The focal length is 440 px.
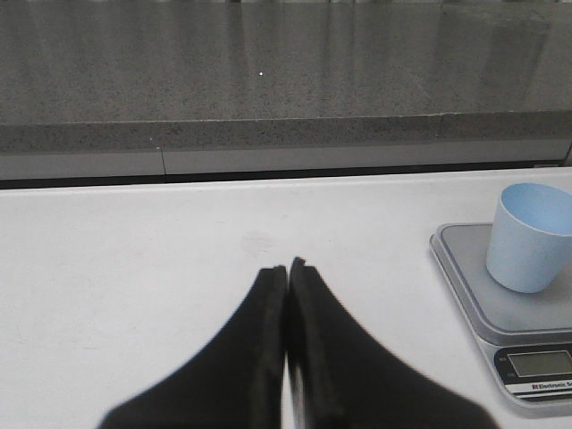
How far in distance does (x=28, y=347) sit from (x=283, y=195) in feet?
1.079

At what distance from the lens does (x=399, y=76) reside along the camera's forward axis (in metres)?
0.685

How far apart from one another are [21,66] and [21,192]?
23.3cm

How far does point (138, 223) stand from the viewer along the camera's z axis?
0.536 meters

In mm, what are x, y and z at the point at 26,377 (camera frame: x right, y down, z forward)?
(-219, 154, 371)

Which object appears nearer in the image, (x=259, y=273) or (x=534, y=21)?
(x=259, y=273)

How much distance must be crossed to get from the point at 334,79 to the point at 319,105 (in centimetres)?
9.3

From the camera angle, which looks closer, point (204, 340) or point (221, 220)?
point (204, 340)

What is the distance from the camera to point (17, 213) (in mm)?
546

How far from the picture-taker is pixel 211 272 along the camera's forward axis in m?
0.474

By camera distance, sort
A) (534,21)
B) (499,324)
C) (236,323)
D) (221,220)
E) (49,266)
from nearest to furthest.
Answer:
(236,323) → (499,324) → (49,266) → (221,220) → (534,21)

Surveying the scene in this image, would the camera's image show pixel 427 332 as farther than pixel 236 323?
Yes

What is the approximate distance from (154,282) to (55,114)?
26.6 centimetres

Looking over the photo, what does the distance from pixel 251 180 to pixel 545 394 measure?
16.09 inches

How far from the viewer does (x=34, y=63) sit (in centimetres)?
69.5

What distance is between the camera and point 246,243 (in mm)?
512

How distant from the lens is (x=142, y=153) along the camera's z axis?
1.908 ft

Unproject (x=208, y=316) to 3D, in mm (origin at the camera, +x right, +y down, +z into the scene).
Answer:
(-76, 118, 426)

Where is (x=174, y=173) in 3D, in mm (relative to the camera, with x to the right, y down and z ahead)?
(-156, -29, 610)

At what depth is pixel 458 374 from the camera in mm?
382

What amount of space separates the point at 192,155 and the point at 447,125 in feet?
1.126

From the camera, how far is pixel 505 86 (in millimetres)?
660

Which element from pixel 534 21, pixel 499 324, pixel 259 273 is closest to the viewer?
pixel 259 273
